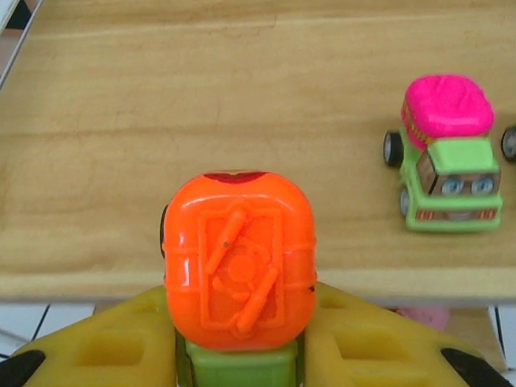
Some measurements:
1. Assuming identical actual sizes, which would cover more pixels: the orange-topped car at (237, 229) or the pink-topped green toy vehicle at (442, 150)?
the orange-topped car
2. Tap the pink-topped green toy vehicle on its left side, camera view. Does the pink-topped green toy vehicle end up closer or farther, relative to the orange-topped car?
farther
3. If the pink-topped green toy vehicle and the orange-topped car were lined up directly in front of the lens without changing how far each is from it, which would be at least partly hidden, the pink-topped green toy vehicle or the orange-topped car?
the pink-topped green toy vehicle
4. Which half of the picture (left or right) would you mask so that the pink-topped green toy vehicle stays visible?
left
